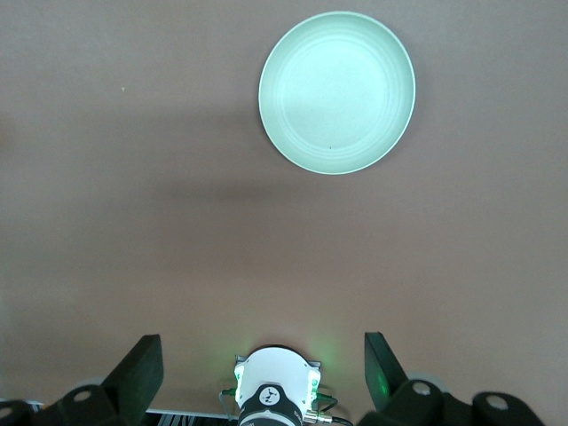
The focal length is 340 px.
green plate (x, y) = (338, 94)
